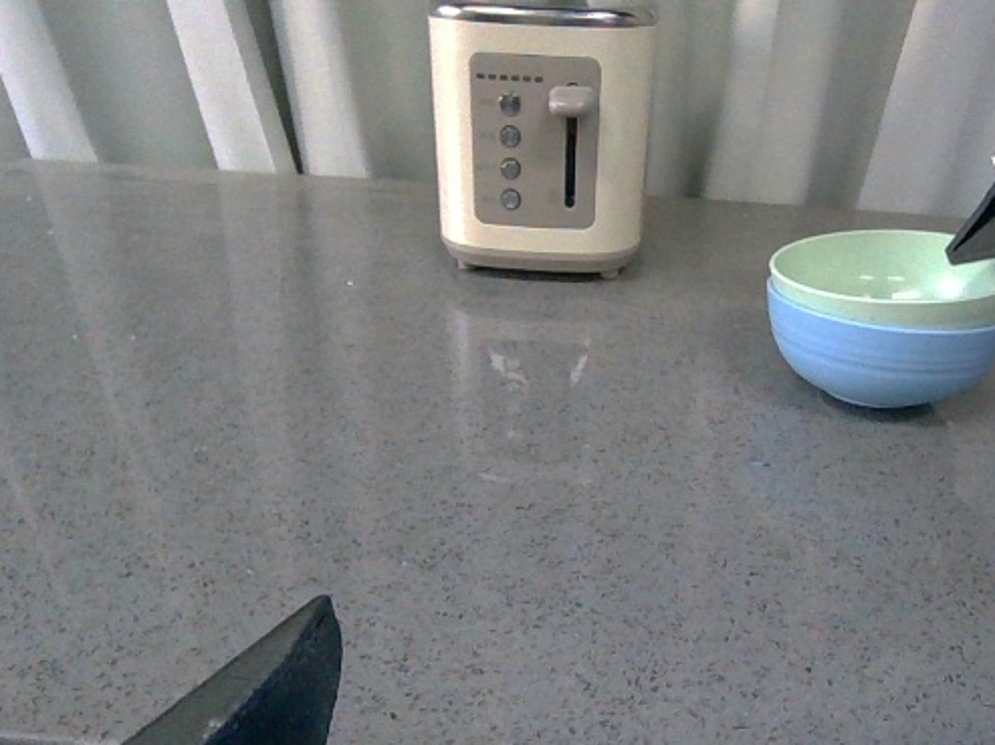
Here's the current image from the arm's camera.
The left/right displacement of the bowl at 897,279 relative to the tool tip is 17.0 centimetres to the right.
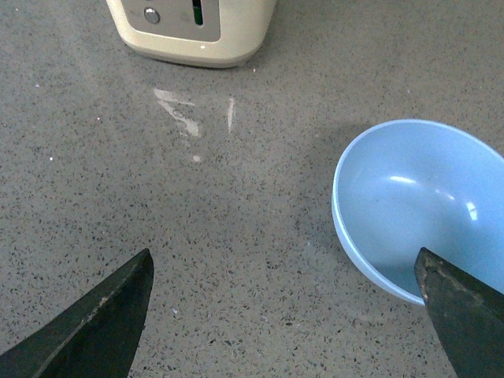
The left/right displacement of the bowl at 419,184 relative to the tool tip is 12.7 centimetres to the right.
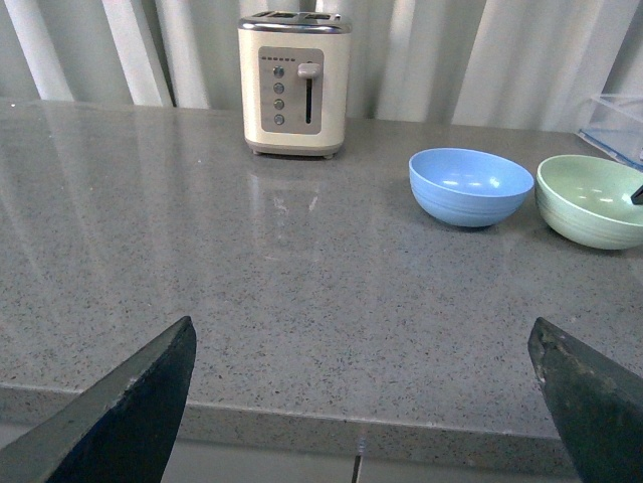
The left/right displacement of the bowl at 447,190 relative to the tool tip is 11.5 centimetres to the right.
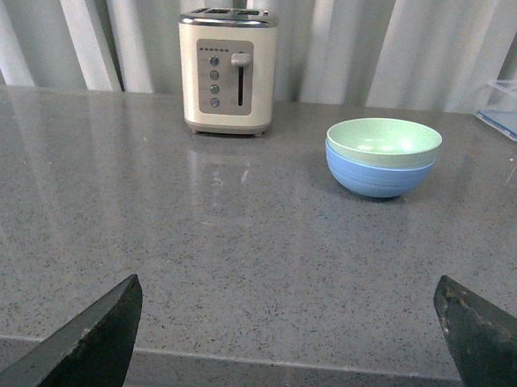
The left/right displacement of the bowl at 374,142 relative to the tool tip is 15.8 centimetres to the right.
